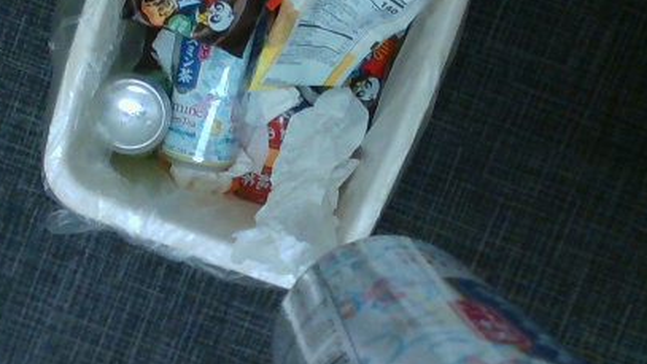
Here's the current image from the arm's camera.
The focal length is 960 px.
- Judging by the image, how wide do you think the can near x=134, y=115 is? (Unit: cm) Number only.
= 4.9
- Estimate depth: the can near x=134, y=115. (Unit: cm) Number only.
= 65.8
